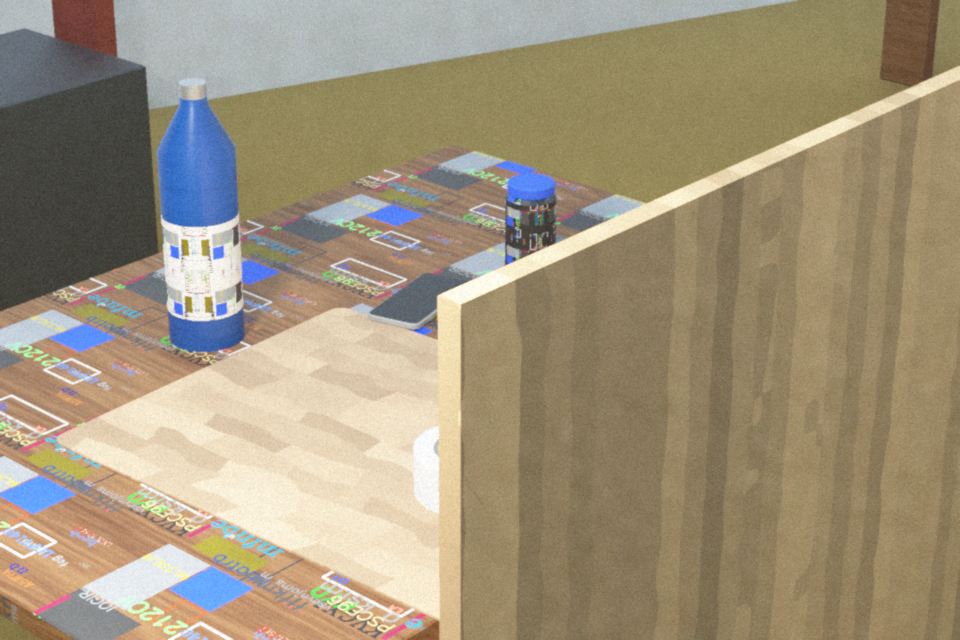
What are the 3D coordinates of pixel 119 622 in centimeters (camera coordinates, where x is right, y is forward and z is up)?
(-32.4, 180.7, -27.2)

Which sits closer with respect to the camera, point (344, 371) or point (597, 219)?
point (344, 371)

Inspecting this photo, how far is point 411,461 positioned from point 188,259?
38.9 centimetres

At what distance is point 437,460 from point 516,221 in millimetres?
574

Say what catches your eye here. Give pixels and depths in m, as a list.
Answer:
- bottle (200, 226): 2.256 m
- phone (414, 302): 2.425 m

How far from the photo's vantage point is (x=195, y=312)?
7.546 feet

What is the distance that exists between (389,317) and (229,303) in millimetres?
196

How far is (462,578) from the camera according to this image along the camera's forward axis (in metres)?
1.39

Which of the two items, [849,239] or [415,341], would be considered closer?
[849,239]

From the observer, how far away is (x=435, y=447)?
201.9cm

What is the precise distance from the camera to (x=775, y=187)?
5.095 ft

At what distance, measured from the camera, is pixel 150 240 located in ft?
13.56

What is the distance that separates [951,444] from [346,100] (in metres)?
3.42

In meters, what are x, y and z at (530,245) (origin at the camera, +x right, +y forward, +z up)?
(0.063, 2.491, 0.092)

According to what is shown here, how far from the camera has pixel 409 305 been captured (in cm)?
241.7

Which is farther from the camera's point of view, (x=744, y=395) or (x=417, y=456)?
(x=417, y=456)

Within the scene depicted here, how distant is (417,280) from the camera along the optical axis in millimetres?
2486

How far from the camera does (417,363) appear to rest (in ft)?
7.51
